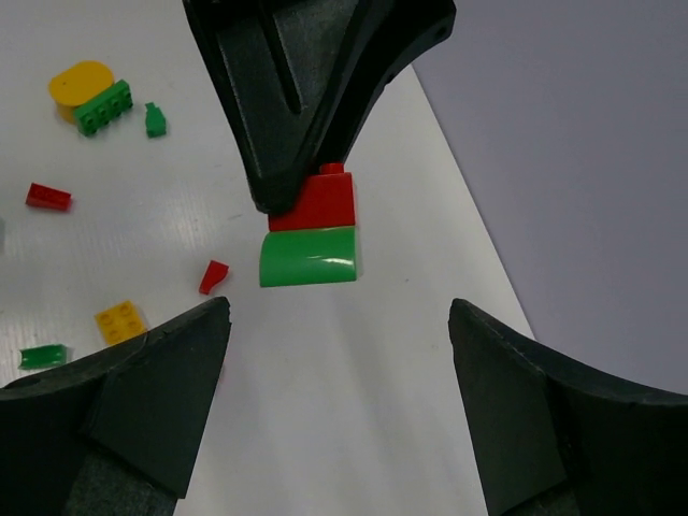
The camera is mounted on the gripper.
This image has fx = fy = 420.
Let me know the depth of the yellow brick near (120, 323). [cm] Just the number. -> 36.8
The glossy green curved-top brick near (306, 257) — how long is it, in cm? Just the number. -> 3.2
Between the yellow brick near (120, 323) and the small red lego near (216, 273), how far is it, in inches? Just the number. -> 3.7
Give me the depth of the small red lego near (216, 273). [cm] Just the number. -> 41.6
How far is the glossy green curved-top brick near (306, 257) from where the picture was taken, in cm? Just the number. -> 13.9
